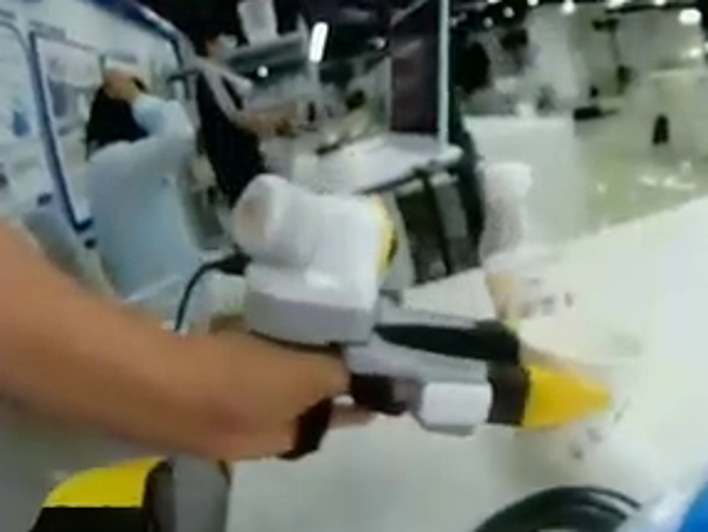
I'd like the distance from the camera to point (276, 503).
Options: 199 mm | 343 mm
343 mm
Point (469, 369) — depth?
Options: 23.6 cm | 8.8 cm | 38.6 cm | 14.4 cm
23.6 cm
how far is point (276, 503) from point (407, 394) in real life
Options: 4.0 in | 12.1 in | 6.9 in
6.9 in
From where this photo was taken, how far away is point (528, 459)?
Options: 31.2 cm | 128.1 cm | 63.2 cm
31.2 cm
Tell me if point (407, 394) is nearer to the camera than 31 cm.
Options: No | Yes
Yes
